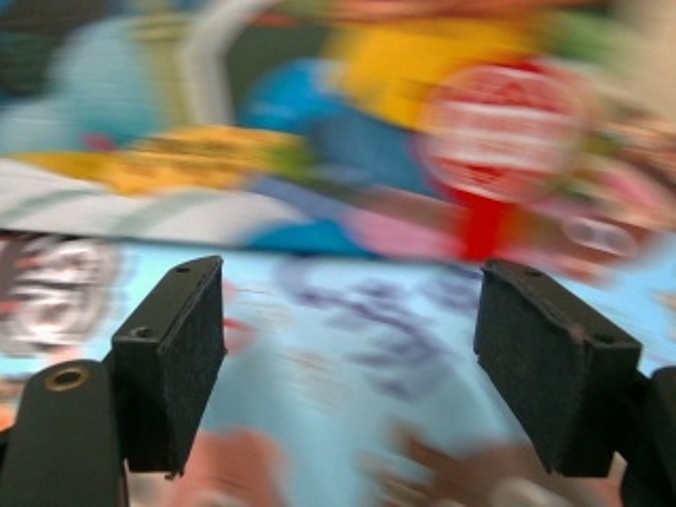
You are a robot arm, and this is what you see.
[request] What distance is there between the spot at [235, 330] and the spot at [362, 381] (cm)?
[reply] 3.5
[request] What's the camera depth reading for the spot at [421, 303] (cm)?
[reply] 12.6
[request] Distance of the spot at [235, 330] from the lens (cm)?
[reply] 11.8
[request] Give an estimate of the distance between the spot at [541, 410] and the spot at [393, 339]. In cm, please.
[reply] 4.9
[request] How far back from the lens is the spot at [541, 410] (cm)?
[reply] 7.4
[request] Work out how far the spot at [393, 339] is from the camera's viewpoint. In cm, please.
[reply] 11.9
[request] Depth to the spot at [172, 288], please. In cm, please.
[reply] 7.7
